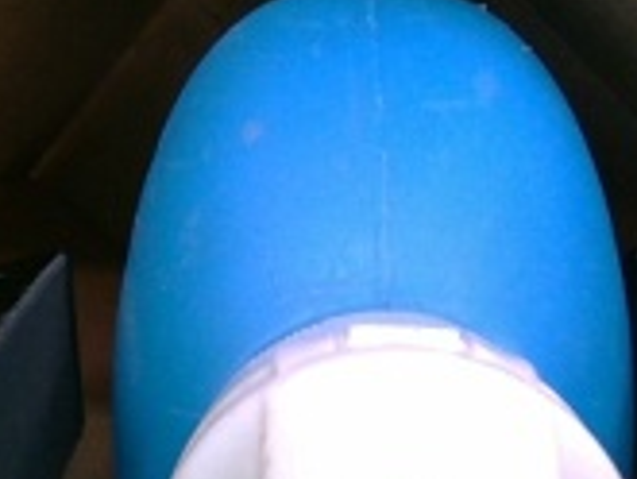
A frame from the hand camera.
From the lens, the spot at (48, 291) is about 9 centimetres away.
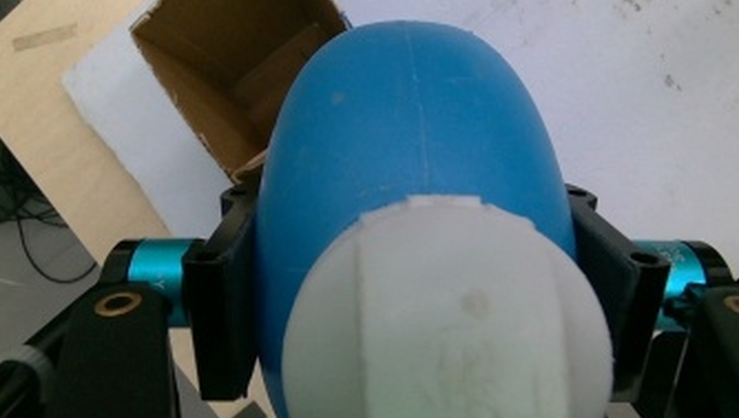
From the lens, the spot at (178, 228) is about 44 centimetres away.
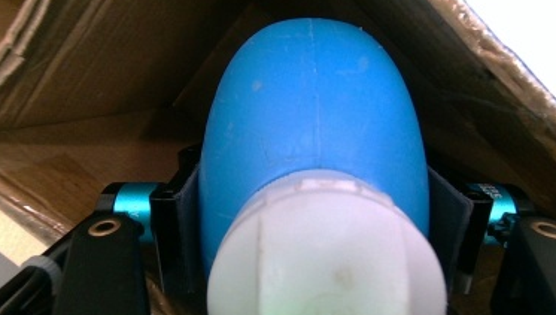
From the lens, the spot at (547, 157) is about 8 centimetres away.
